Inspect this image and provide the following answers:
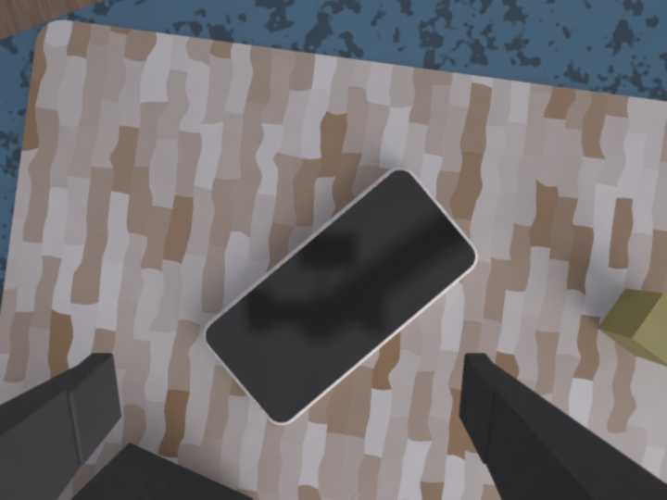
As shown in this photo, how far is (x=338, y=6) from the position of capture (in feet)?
0.694

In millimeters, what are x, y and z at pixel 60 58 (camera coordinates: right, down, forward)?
(-146, -102, 208)

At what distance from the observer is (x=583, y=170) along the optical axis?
0.213 m

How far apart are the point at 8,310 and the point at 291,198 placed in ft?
0.531

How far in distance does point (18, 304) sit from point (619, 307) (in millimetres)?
320

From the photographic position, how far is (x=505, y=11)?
0.213 m

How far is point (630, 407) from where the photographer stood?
0.699ft

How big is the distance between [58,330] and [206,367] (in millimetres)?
81

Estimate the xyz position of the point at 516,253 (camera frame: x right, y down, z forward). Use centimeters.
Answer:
(10.0, 0.2, 21.2)

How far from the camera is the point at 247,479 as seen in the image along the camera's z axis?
210mm

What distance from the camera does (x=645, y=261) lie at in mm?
213

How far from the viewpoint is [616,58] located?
21.4 cm

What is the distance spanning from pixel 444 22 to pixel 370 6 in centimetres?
4.1

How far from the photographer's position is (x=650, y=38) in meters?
0.214
